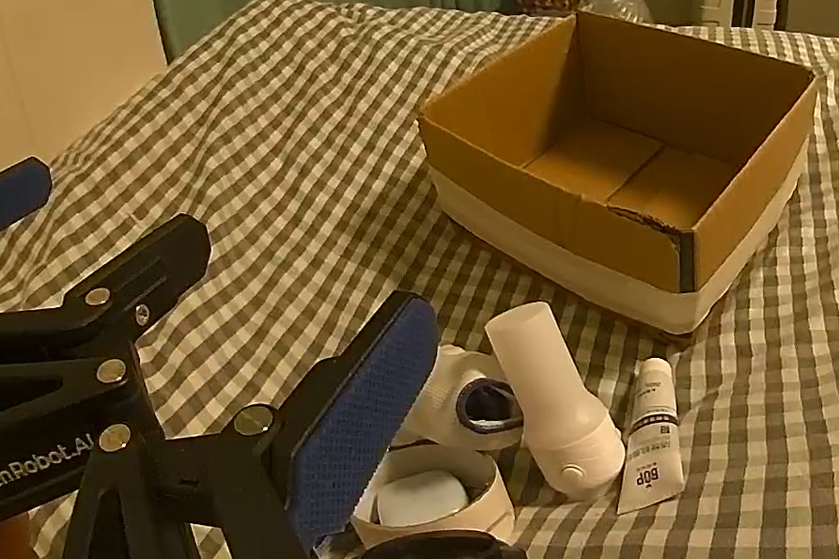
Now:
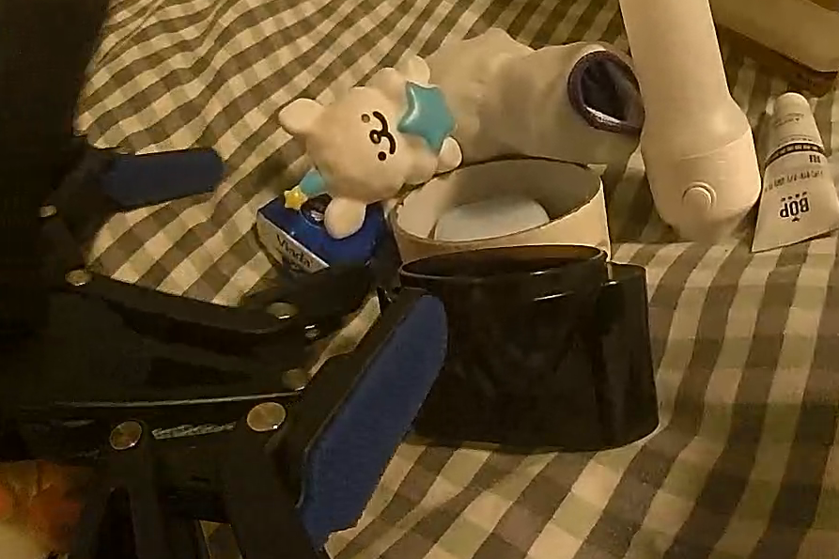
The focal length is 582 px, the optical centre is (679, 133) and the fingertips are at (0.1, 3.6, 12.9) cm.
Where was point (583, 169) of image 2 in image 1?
[483, 455]
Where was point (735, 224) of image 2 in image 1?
[605, 488]
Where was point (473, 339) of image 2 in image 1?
out of view
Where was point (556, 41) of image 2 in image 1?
[452, 332]
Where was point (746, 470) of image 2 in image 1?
out of view
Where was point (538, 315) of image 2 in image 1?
out of view
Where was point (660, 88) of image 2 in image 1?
[529, 399]
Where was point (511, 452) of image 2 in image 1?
out of view
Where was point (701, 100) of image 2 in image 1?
[564, 404]
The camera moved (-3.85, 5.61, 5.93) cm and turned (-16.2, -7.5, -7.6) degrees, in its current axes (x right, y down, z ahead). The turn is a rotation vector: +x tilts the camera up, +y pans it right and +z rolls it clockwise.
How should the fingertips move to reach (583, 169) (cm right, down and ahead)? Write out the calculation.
In image 1: (483, 455)
Lens distortion: too large to triangulate
Estimated depth ≈ 21.9 cm
Right of the camera = (x − centre x) × depth / focal length = (583 − 679) × 21.9 / 582 = -3.6 cm
Down from the camera = (y − centre y) × depth / focal length = (169 − 133) × 21.9 / 582 = 1.4 cm
Offset = (right, down, depth) − fingertips = (-3.6, 1.4, 21.9) − (0.1, 3.6, 12.9) = (-3.7, -2.2, 9.0) cm
Between the fingers? no
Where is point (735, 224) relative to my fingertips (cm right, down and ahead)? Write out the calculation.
In image 1: (605, 488)
Lens distortion: too large to triangulate
Estimated depth ≈ 21.6 cm
Right of the camera = (x − centre x) × depth / focal length = (735 − 679) × 21.6 / 582 = 2.1 cm
Down from the camera = (y − centre y) × depth / focal length = (224 − 133) × 21.6 / 582 = 3.4 cm
Offset = (right, down, depth) − fingertips = (2.1, 3.4, 21.6) − (0.1, 3.6, 12.9) = (2.0, -0.2, 8.7) cm
Between the fingers? no
